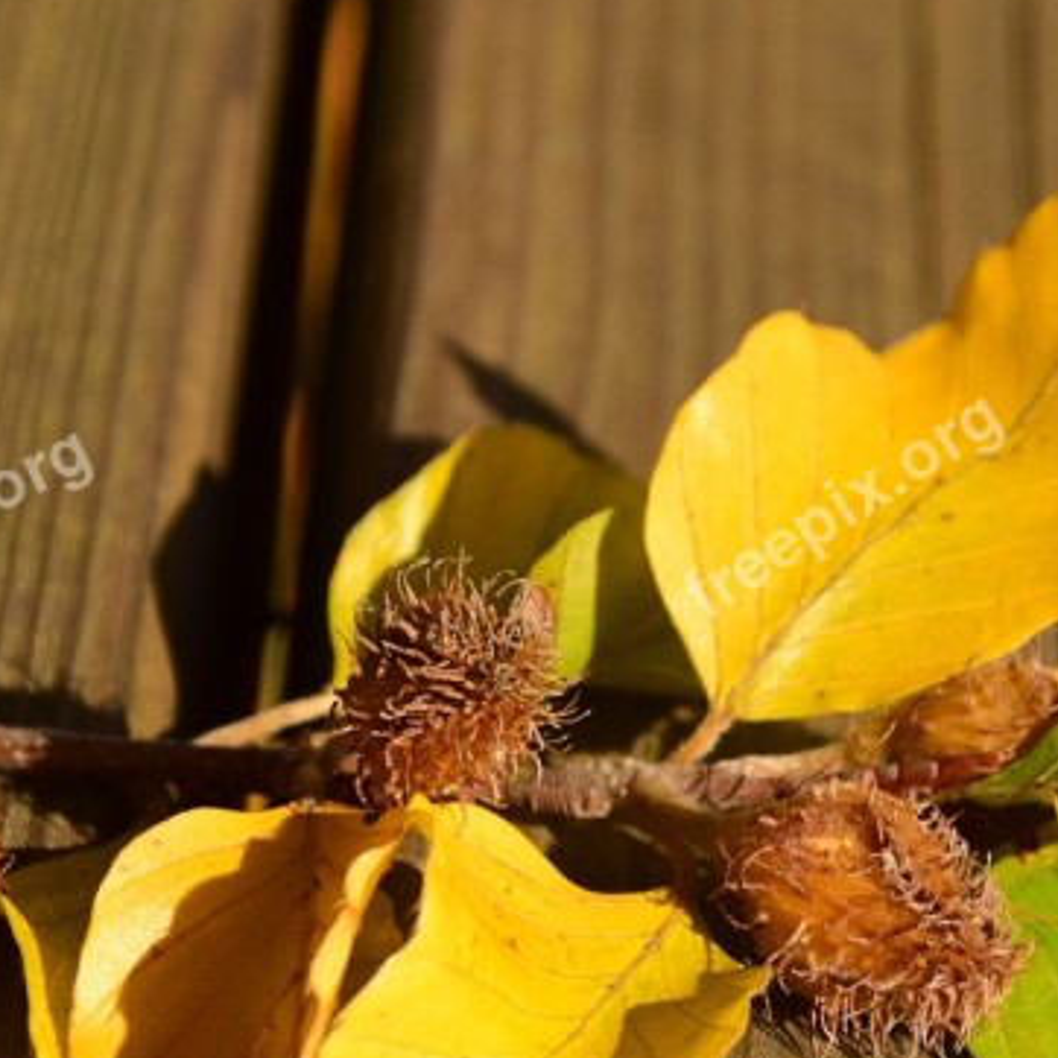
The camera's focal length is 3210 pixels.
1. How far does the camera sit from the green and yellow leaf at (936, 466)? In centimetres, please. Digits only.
28.1
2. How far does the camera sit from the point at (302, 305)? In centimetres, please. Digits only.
34.3
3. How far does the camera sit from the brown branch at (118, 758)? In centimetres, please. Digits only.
26.6
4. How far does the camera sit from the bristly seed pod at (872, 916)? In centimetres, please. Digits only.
25.0
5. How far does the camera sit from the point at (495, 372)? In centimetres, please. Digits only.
31.4
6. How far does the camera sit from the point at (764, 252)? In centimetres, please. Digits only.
33.7
